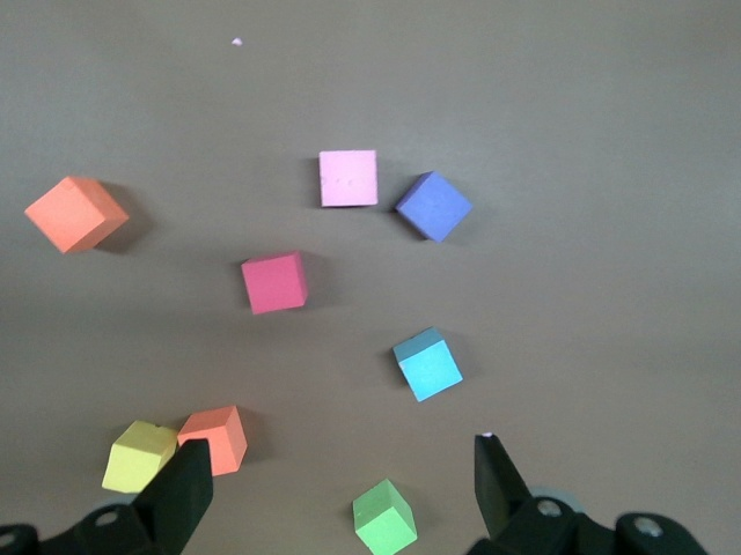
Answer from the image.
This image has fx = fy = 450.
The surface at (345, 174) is 0.057 m above the work surface.
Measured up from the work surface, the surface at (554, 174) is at 0.000 m.
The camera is 0.565 m above the work surface.
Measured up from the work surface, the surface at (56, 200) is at 0.057 m.
